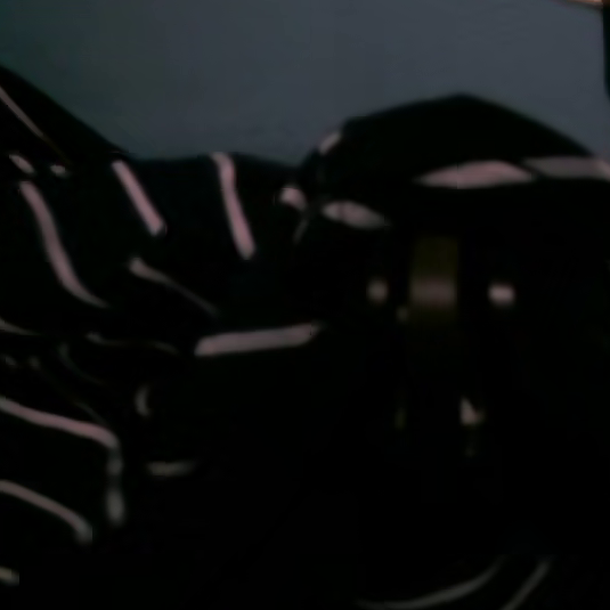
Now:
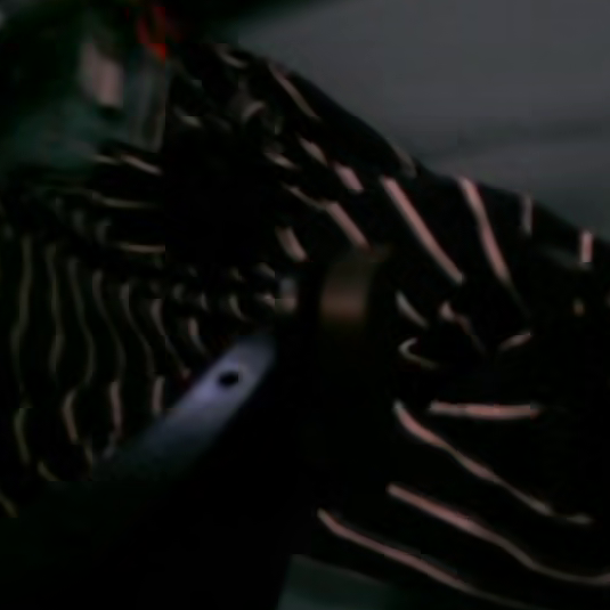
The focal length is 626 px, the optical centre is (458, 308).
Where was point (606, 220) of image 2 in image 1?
hidden
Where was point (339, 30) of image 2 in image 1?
[85, 26]
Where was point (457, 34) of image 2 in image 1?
[257, 53]
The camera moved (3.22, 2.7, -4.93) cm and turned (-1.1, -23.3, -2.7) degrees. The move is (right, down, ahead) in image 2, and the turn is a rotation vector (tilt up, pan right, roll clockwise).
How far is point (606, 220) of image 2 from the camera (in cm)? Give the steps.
Same point in image 1: hidden, so can't triangulate
Estimated depth ≈ 26.2 cm
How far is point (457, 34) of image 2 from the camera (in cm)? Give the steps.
Same point in image 1: (257, 53)
Lens distortion: small
Corrected for the turn = (257, 53) rotated by (1.1, 23.3, 2.7) degrees = (530, 46)
Disparity in x = 530 - 457 = 73 px
Pixels from centre = 530 - 458 = 72 px
Depth = (focal length · move right - pixels from centre · move ahead) / disparity = (626 · 3.22 - 72 · (-4.93)) / 73 = (2015.72 - (-354.96)) / 73 = 2370.68 / 73 = 32.5 cm
